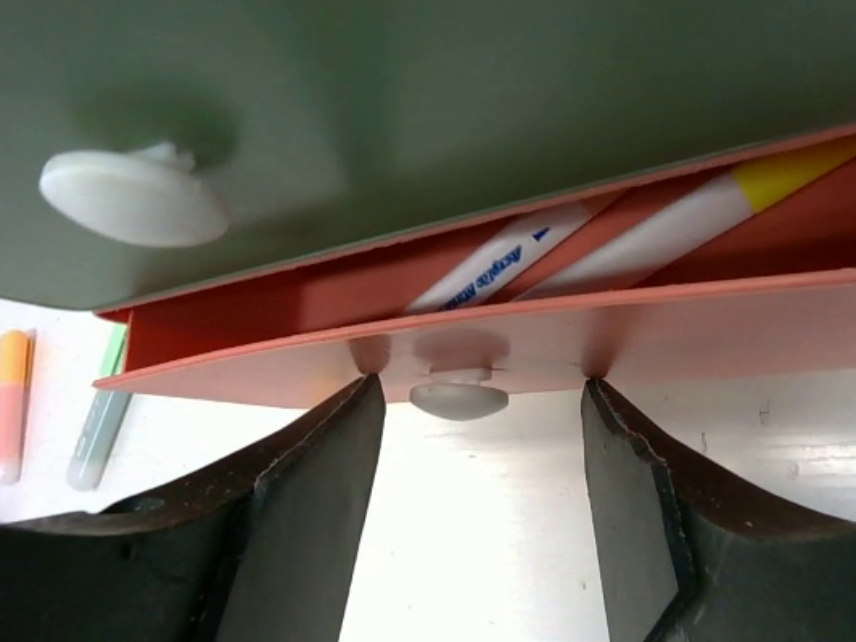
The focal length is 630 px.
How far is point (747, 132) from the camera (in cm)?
7.3
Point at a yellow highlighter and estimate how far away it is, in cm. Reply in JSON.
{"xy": [676, 238], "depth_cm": 13.2}
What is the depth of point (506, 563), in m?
0.246
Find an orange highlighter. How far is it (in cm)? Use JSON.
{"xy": [15, 343], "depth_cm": 48.8}
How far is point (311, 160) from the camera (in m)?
0.079
